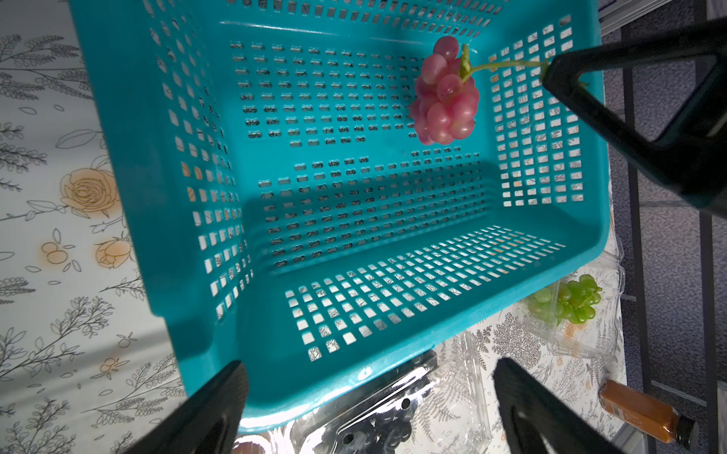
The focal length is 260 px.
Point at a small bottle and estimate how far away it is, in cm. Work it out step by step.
Location: (634, 407)
Edge pixels: (641, 429), (657, 399)
Apparent span = sqrt((657 - 641)^2 + (429 - 399)^2) = 34 px
Actual span: about 5.4 cm
Depth = focal length * actual span / apparent span = 260 * 5.4 / 34 = 41.3 cm
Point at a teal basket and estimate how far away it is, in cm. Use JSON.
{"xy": [329, 241], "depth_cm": 23.2}
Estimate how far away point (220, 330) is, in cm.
11.7
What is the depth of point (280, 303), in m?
0.183
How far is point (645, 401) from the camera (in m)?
0.424
